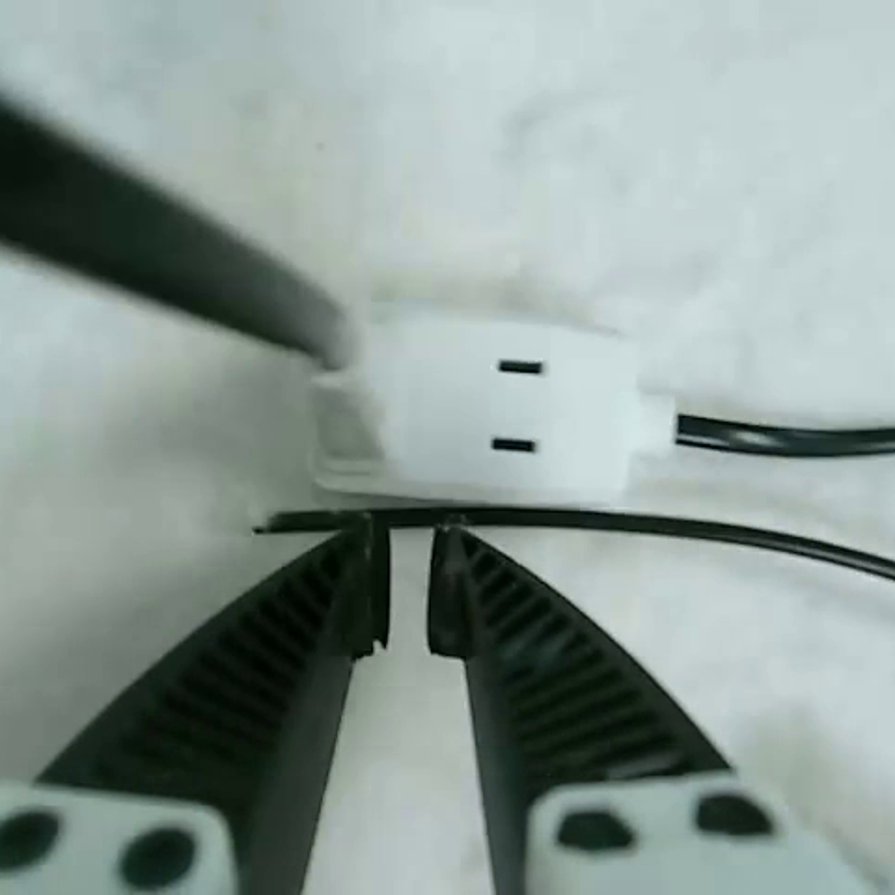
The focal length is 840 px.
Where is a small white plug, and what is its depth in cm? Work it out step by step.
Location: (457, 405)
Endpoints: (314, 395), (673, 426)
Span in the image = √((673 − 314)² + (426 − 395)²) = 360 px
Physical span ≈ 6.6 cm
Distance from the camera = focal length × physical span ÷ span in the image = 840 × 6.6 ÷ 360 = 15.4 cm
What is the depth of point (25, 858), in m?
0.07
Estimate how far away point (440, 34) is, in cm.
17.5
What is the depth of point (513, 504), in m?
0.15
